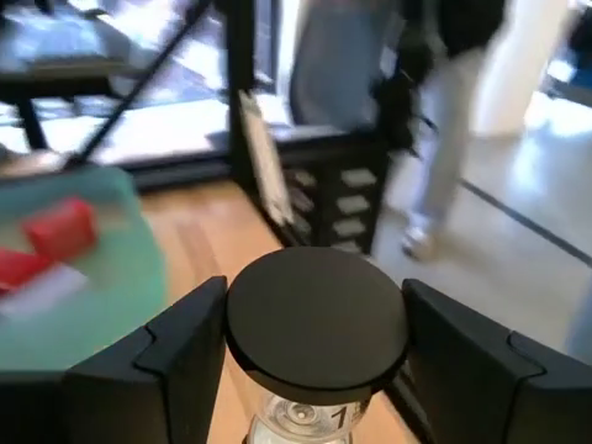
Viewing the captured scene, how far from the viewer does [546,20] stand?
8.667 feet

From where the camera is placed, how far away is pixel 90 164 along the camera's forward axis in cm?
42.9

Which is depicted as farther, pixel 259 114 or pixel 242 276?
pixel 259 114

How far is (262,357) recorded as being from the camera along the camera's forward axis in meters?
0.086

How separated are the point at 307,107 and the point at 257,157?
3.871 feet

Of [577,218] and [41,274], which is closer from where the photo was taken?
[41,274]

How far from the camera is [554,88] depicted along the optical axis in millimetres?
3222

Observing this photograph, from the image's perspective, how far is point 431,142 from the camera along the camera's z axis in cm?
167.4

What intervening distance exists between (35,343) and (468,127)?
1668 mm

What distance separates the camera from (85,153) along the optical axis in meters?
0.424

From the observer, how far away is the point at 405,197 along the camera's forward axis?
2.215m

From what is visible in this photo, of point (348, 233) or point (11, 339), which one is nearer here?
point (11, 339)

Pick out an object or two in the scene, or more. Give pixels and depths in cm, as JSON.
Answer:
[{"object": "round black top cap", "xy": [247, 359], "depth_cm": 8.6}, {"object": "hourglass", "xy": [315, 327], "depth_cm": 9.2}]

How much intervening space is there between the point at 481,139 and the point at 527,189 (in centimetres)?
76.6

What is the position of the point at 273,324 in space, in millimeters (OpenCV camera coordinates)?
(-5, 24, 93)

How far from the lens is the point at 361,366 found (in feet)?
0.279

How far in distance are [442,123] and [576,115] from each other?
268.5cm

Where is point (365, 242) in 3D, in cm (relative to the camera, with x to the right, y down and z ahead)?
(11.6, 3.4, 68.2)
